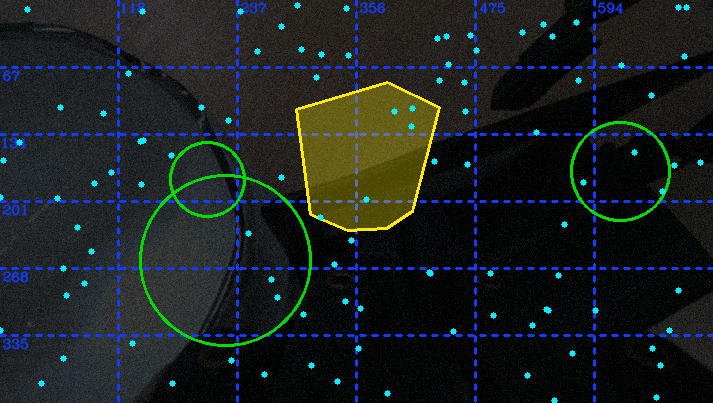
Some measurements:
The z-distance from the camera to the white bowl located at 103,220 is 170 millimetres.
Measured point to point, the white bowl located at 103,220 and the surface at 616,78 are 314 millimetres apart.
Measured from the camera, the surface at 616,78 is 242 millimetres away.
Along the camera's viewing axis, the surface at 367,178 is 93 millimetres out.
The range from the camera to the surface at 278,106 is 227 millimetres.
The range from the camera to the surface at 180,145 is 152 millimetres.
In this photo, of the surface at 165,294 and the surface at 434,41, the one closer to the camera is the surface at 165,294.
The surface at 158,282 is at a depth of 165 millimetres.
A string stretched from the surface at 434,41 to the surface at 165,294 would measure 226 millimetres.
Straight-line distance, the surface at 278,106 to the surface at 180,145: 86 millimetres.
